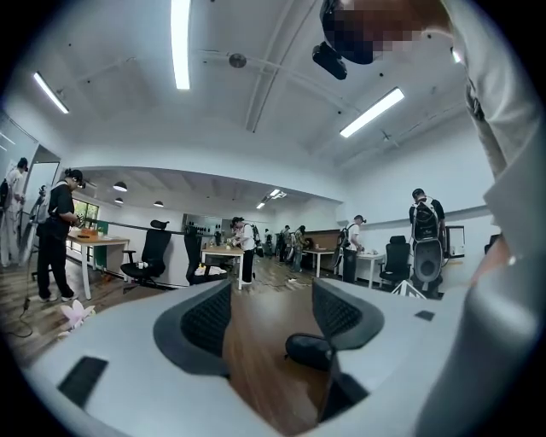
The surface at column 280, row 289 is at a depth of 2.43 metres.
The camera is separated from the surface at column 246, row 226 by 2.79 metres.
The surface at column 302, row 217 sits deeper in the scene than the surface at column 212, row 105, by 3.53 metres.
